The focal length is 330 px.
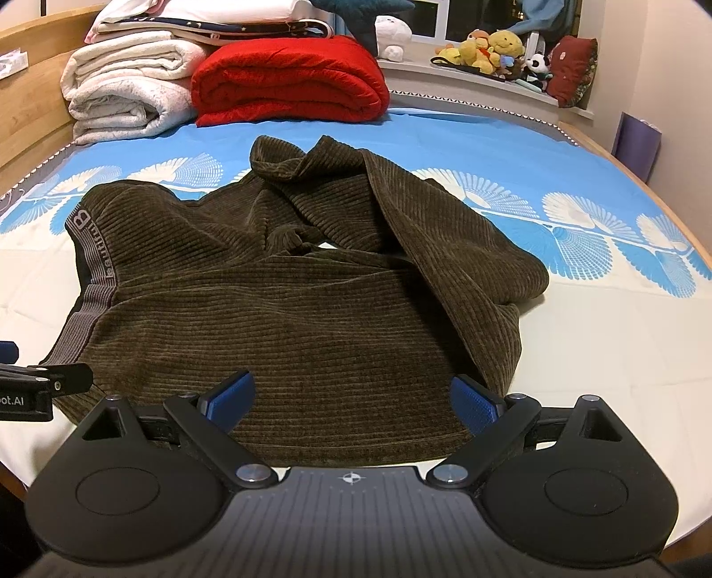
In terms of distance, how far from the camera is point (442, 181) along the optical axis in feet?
2.045

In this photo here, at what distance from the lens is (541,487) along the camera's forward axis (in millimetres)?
48

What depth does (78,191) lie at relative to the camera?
0.605 m

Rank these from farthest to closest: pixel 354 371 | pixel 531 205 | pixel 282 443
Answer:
pixel 531 205 → pixel 354 371 → pixel 282 443

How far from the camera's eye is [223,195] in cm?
54.8

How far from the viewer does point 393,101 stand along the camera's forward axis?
1101mm

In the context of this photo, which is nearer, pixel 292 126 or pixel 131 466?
pixel 131 466

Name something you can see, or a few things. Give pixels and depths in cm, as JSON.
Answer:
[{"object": "red blanket", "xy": [289, 80], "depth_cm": 77.9}, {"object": "bed", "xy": [601, 356], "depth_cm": 32.4}]

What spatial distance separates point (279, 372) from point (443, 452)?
164mm

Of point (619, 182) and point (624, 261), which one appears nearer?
point (624, 261)

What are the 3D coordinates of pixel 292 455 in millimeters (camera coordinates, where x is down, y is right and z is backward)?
(130, -47, -251)

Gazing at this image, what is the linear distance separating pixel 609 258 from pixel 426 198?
1.235 feet

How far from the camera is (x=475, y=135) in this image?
874 mm

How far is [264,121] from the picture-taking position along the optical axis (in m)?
0.885

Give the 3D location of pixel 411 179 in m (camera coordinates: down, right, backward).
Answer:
(-0.168, 0.089, -0.454)

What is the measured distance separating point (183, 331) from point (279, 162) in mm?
292

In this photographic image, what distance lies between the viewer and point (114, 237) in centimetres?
38.1

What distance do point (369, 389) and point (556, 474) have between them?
0.249m
